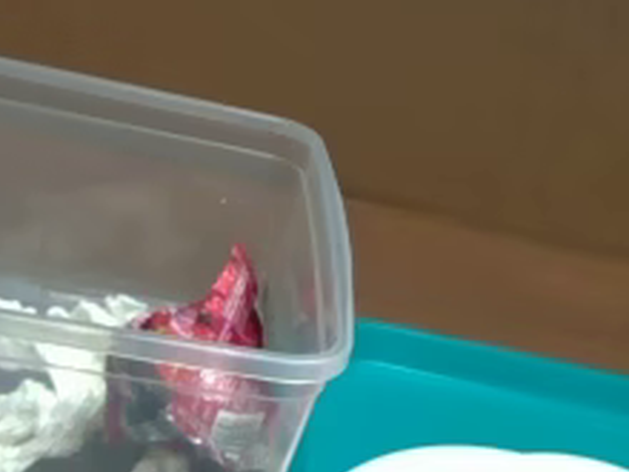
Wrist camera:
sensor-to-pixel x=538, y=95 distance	60.7 cm
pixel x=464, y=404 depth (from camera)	43.4 cm
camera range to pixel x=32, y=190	40.6 cm
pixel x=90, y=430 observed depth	26.6 cm
